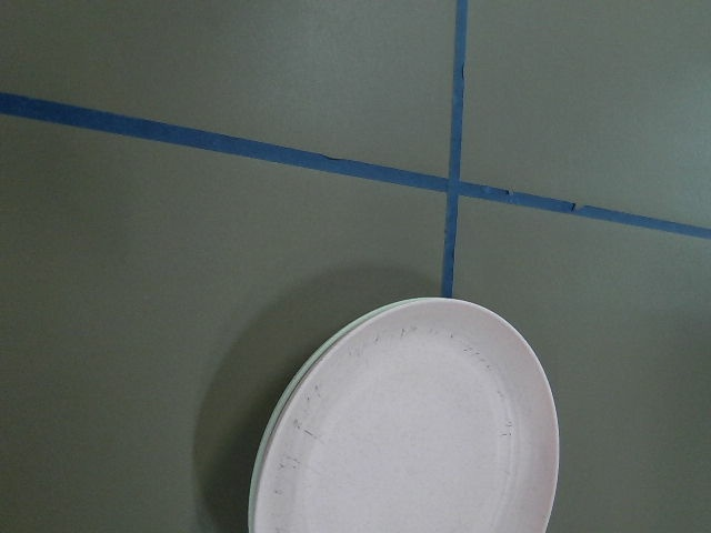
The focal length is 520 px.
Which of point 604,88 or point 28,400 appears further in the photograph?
point 604,88

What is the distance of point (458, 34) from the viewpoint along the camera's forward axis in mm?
361

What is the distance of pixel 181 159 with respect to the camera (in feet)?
0.903

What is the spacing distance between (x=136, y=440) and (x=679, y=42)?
0.561 metres

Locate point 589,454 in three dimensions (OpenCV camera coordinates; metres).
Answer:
(0.196, 0.156, 0.434)

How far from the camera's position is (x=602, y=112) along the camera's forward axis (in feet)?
1.423

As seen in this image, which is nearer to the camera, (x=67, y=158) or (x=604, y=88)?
(x=67, y=158)

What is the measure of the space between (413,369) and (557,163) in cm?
20.7

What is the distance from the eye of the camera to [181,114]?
0.903 feet

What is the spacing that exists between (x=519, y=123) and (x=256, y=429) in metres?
0.286

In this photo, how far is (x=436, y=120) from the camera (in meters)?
0.353

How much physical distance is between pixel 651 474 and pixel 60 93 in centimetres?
54.8

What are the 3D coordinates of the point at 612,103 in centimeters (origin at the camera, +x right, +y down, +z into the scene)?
(21.9, -14.1, 44.0)

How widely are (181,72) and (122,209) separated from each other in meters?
0.079

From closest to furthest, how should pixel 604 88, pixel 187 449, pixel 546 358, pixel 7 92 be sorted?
1. pixel 7 92
2. pixel 187 449
3. pixel 546 358
4. pixel 604 88

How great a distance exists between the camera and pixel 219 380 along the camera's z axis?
0.940ft

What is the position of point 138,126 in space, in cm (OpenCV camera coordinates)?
(-11.2, -7.4, 26.5)

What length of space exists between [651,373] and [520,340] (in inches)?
8.26

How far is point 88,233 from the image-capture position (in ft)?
0.837

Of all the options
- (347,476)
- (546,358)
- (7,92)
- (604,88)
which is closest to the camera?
(7,92)

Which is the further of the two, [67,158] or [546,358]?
[546,358]

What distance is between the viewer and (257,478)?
0.267m

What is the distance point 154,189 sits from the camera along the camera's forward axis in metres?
0.269
